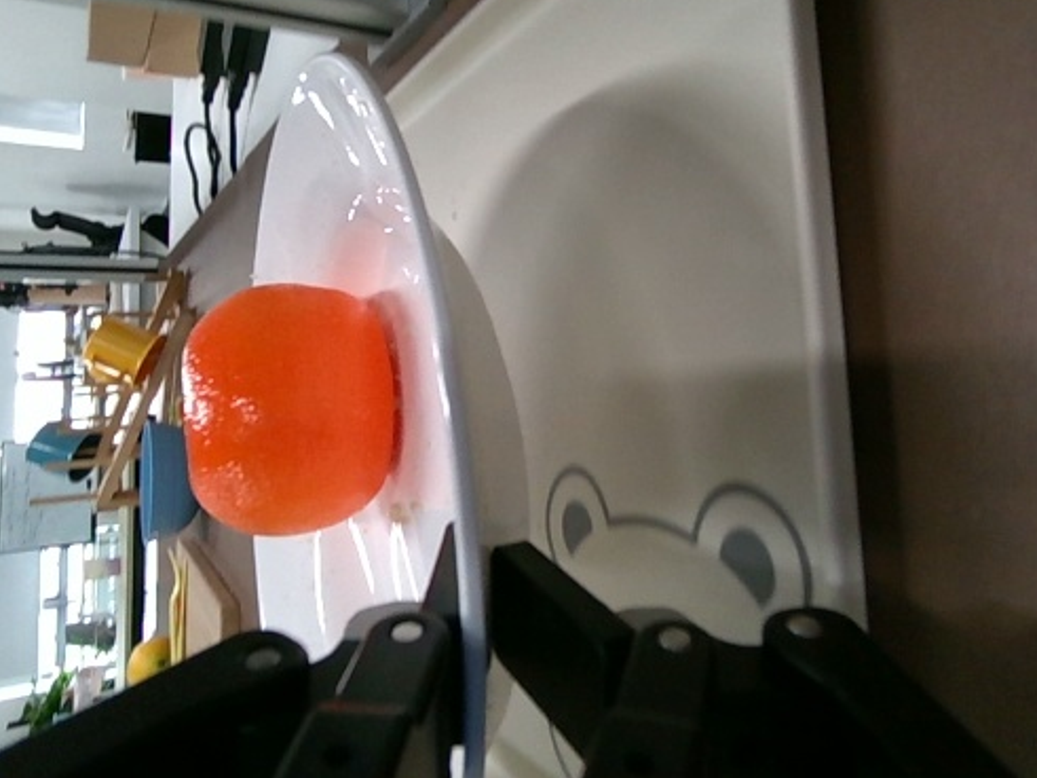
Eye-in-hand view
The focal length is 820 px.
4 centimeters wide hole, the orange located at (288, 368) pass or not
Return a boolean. false
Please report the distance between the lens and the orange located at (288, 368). 0.213 meters
